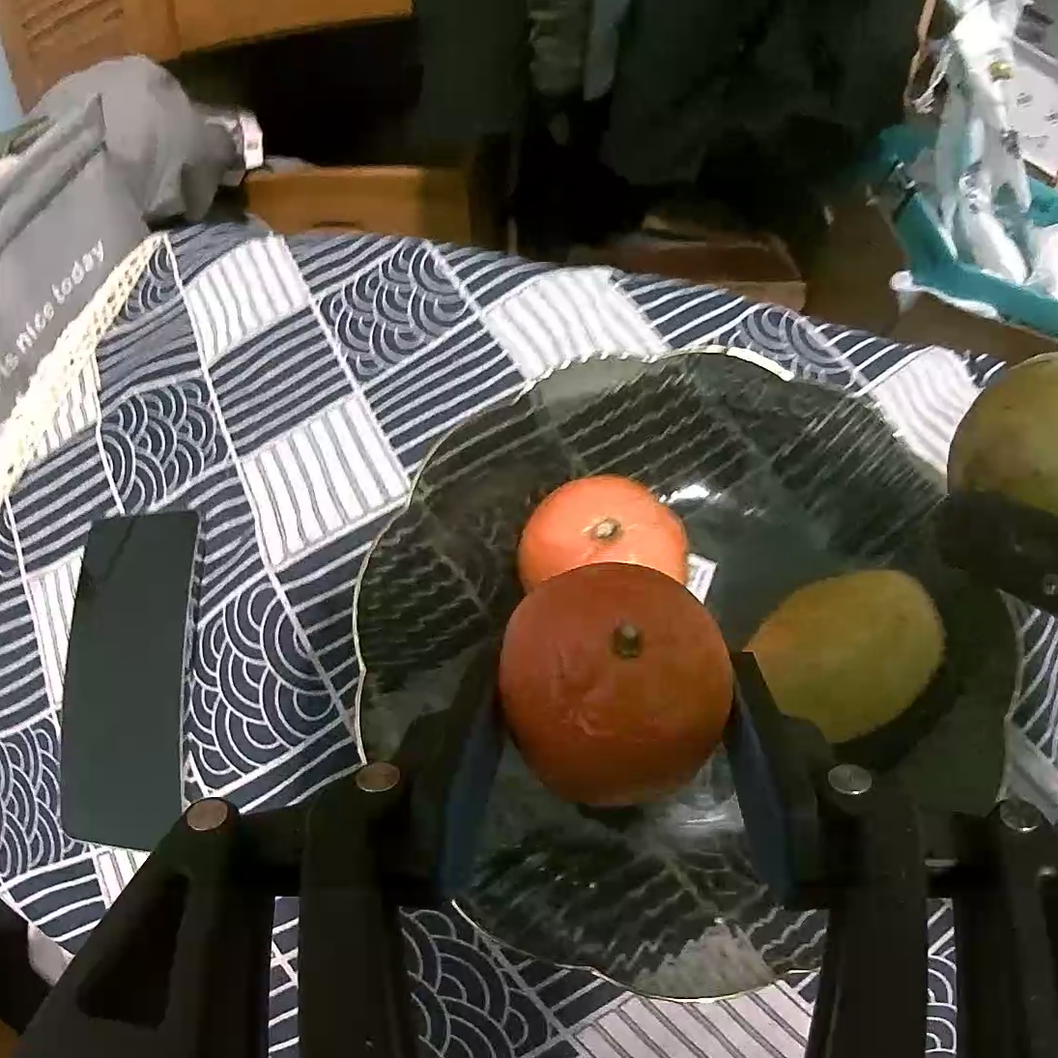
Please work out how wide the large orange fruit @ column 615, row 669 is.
40 millimetres
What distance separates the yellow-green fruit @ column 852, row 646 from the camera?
177 millimetres
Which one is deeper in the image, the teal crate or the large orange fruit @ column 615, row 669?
the teal crate
